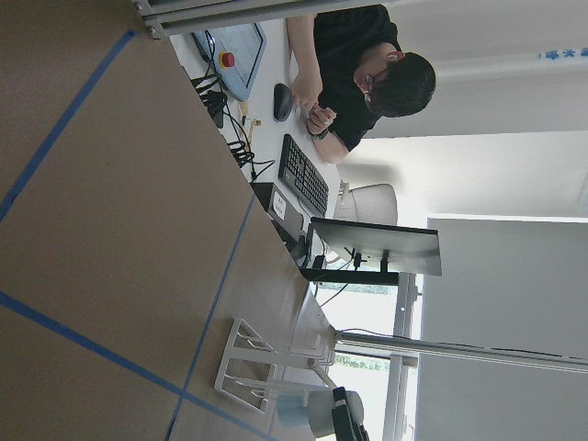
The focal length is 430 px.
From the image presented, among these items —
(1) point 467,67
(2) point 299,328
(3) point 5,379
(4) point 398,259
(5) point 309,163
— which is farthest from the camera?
(1) point 467,67

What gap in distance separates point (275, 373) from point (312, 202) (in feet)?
2.12

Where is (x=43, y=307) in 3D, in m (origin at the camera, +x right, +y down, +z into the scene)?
(-0.256, 0.086, 0.436)

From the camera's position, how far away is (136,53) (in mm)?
547

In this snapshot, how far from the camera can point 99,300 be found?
0.51 m

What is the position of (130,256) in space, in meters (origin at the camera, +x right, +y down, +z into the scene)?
(-0.210, 0.044, 0.550)

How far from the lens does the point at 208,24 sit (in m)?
0.53

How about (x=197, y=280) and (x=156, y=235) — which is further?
(x=197, y=280)

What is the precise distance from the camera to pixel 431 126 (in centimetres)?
230.3

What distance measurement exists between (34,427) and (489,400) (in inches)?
92.40

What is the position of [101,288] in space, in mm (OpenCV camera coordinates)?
(-228, 77, 506)

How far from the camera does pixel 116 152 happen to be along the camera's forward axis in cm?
52.1

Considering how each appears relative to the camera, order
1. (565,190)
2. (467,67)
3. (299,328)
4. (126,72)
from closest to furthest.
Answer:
(126,72) → (299,328) → (467,67) → (565,190)

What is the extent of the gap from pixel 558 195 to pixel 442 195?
2.096 ft

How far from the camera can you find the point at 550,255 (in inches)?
99.71

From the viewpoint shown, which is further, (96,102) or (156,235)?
(156,235)

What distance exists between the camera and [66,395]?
465 millimetres

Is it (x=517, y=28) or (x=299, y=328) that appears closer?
(x=299, y=328)

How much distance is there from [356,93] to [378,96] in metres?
0.17

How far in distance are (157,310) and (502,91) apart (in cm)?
223.5

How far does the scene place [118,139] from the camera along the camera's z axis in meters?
0.53

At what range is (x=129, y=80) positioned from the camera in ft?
1.77

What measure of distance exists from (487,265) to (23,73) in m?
2.68
